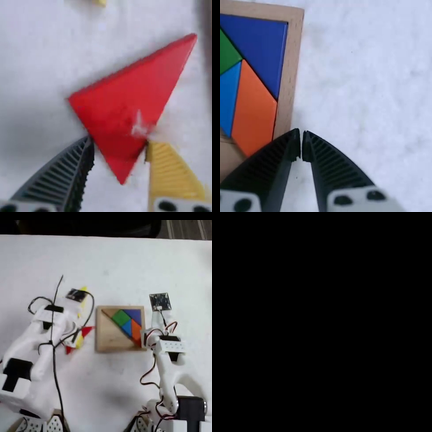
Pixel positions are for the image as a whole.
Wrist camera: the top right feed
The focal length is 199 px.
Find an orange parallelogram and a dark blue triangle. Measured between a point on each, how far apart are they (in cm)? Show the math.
Orange parallelogram: at (254, 115), depth ~ 13.1 cm
Dark blue triangle: at (258, 48), depth ~ 13.3 cm
Difference across the image ~ 4.5 cm
Depth difference = 13.3 - 13.1 = 0.2 cm
Total distance = sqrt(difference across the image**2 + depth difference**2) = sqrt(4.5**2 + 0.2**2) = 4.5 cm
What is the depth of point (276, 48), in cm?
13.3
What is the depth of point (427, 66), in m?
0.143
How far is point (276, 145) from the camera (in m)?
0.112
